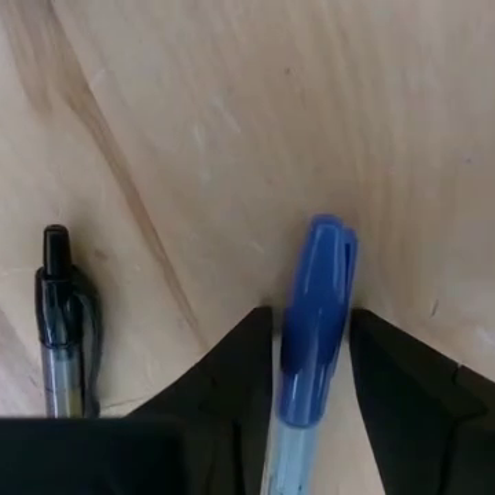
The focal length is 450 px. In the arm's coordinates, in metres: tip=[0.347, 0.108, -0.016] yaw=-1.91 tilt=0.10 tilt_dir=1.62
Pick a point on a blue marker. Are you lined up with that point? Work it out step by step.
Blue marker: at (308, 330)
Spot straight below the gripper: (309, 324)
Offset right in the image ≈ -0.001 m
Offset up in the image ≈ 0.006 m
Image right, in the arm's axes = (cos(yaw), sin(yaw)) = (cos(-1.91), sin(-1.91)) = (-0.333, -0.943)
Image up, in the arm's axes = (-sin(yaw), cos(yaw)) = (0.943, -0.333)
Move = offset right · image right + offset up · image up = -0.001 · (-0.333, -0.943) + 0.006 · (0.943, -0.333) = (0.006, -0.001) m
Goal = tip + move = (0.347, 0.108) + (0.006, -0.001) = (0.353, 0.107) m
Length of the move = √(0.006² + (-0.001)²) = 0.006 m
Lined up (within 0.02 m)? 0.006 < 0.02, so yes
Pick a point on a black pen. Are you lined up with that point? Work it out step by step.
Black pen: at (65, 323)
Spot straight below the gripper: (309, 324)
Offset right in the image ≈ -0.057 m
Offset up in the image ≈ 0.004 m
Image right, in the arm's axes = (cos(yaw), sin(yaw)) = (cos(-1.91), sin(-1.91)) = (-0.333, -0.943)
Image up, in the arm's axes = (-sin(yaw), cos(yaw)) = (0.943, -0.333)
Move = offset right · image right + offset up · image up = -0.057 · (-0.333, -0.943) + 0.004 · (0.943, -0.333) = (0.023, 0.052) m
Goal = tip + move = (0.347, 0.108) + (0.023, 0.052) = (0.370, 0.160) m
Length of the move = √(0.023² + 0.052²) = 0.057 m
Lined up (within 0.02 m)? 0.057 ≥ 0.02, so no
